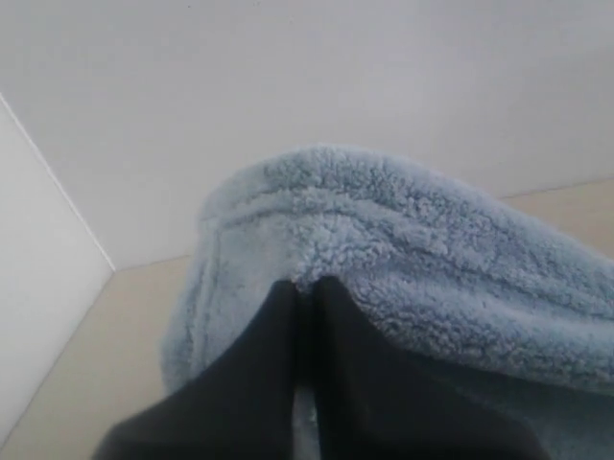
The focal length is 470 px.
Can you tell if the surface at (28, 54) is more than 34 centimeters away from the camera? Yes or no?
yes
